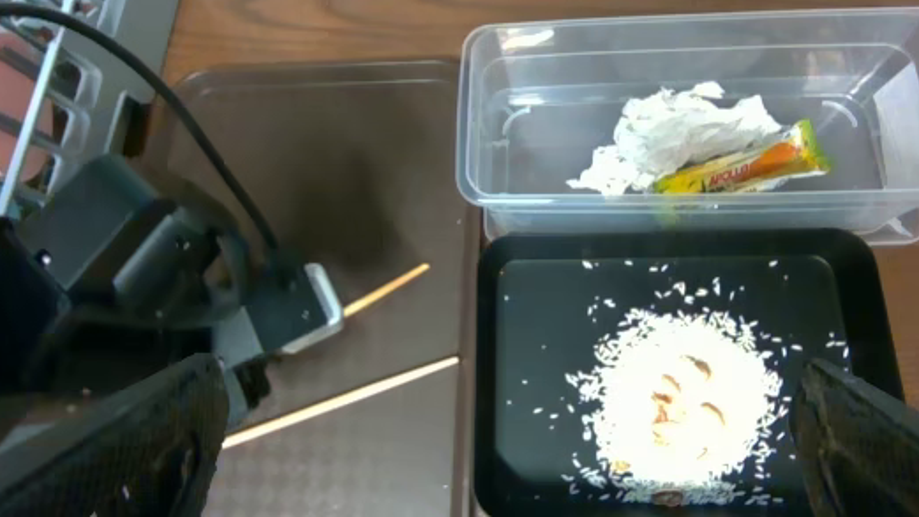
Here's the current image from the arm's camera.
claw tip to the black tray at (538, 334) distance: 33 cm
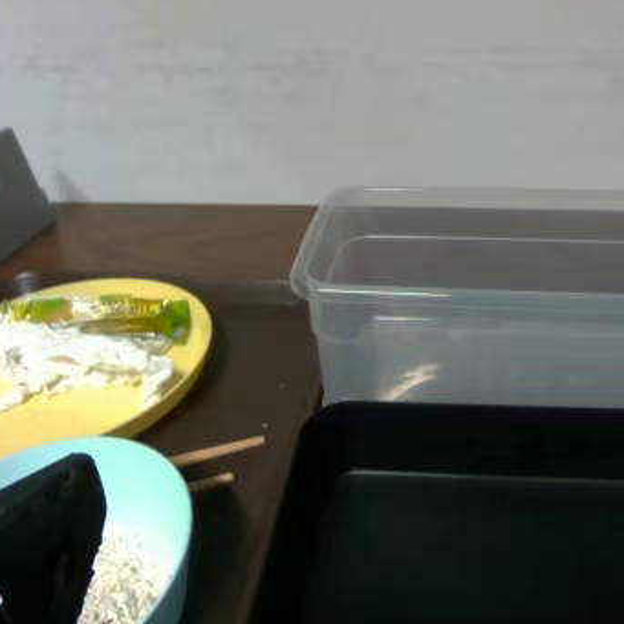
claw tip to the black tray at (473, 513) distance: 21 cm
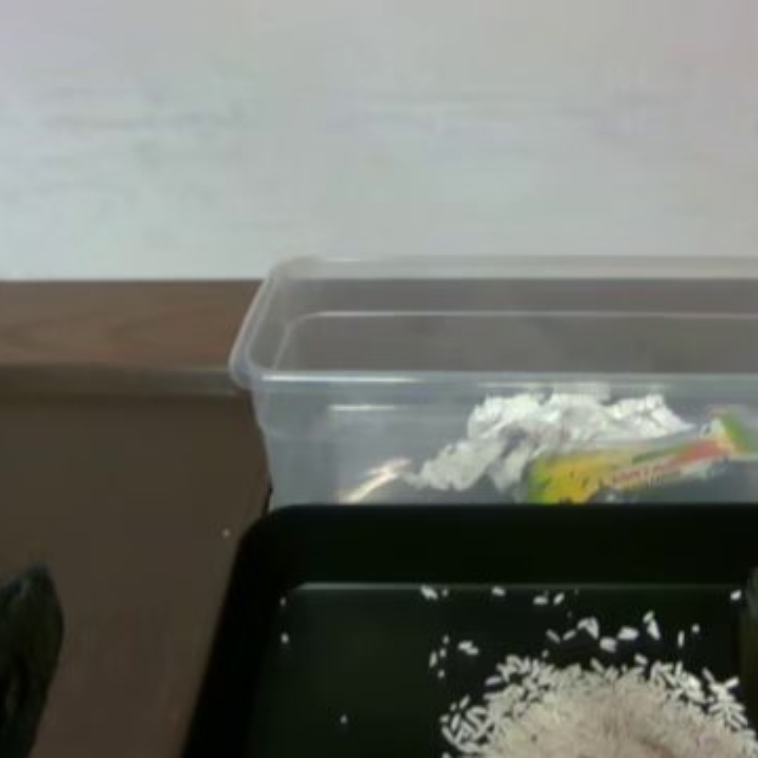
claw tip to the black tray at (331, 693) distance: 19 cm
